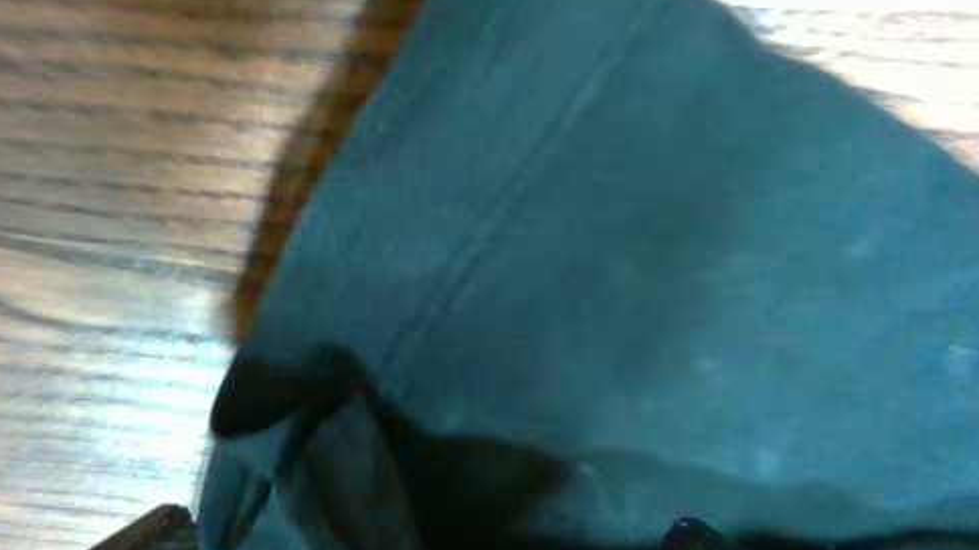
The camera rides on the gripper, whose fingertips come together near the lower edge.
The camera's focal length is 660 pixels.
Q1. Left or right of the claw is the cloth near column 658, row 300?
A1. right

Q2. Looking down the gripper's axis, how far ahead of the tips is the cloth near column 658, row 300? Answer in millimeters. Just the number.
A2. 37

